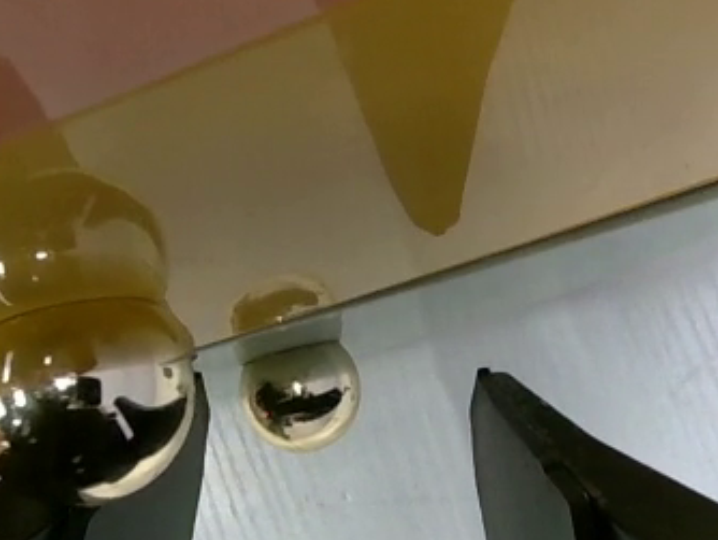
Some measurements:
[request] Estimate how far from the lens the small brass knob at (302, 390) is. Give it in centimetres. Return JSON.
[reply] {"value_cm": 15.8}
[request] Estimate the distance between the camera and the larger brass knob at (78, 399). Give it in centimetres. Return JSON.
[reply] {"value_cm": 8.4}
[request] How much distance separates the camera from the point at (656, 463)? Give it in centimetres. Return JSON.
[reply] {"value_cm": 19.7}
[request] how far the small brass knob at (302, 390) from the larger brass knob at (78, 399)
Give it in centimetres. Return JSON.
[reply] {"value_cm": 7.7}
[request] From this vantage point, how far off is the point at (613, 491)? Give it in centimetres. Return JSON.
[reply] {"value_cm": 8.9}
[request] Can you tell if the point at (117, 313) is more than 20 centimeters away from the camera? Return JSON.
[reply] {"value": false}
